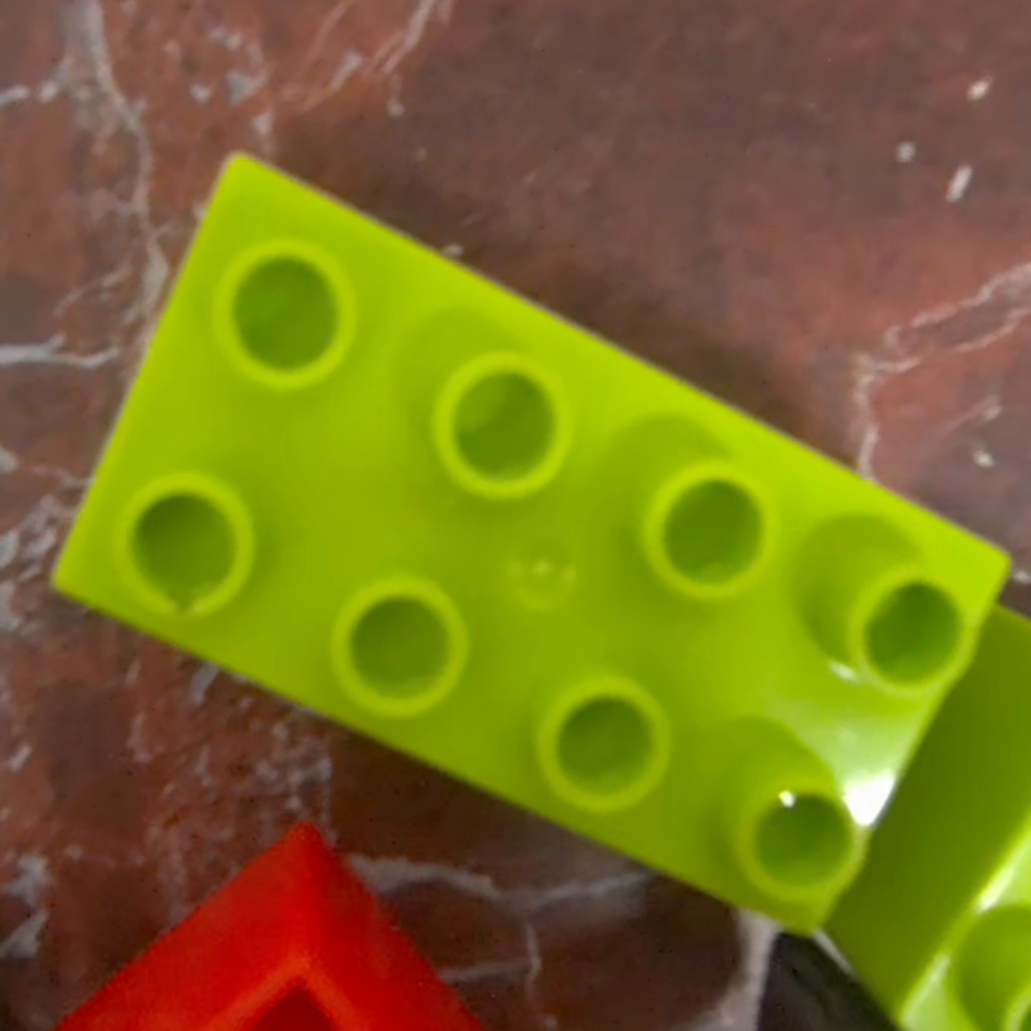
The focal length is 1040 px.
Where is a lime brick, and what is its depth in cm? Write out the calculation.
Location: (434, 514)
Opposite edges: (142, 368), (910, 752)
Span in pixels = √((910 - 142)² + (752 - 368)²) = 859 px
Physical span ≈ 6.2 cm
Depth = focal length · physical span / span in pixels = 1040 · 6.2 / 859 = 7.5 cm
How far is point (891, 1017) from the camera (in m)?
0.082
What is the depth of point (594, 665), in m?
0.075
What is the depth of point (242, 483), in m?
0.072
